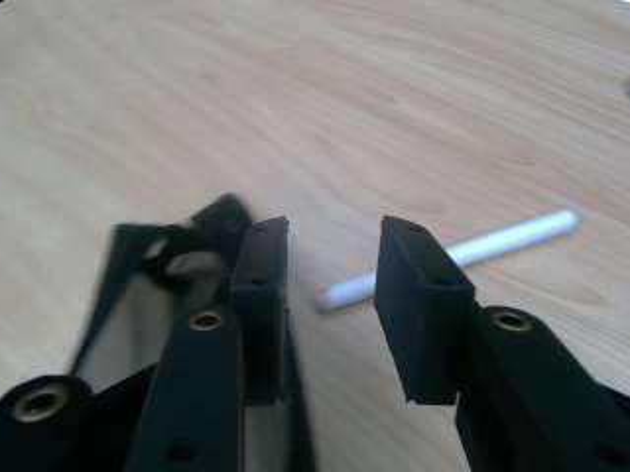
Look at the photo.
1. Who is nearer to the camera, pixel x=459, y=95 or pixel x=341, y=238?
Pixel x=341, y=238, I think.
2. Which is nearer in depth, pixel x=306, y=162 or pixel x=406, y=290?
Pixel x=406, y=290.
3. Depth of pixel x=347, y=124 from the viewer?
29.6 cm, roughly.
4. How much distance separates the camera from pixel x=573, y=317?
Close to 21.9 cm.
5. Roughly how far is pixel x=347, y=124 from pixel x=406, y=290 in the actual scene?
I get 22.6 cm.
6. What's the z-distance of pixel x=48, y=203 from the camera?
The depth is 27.9 cm.
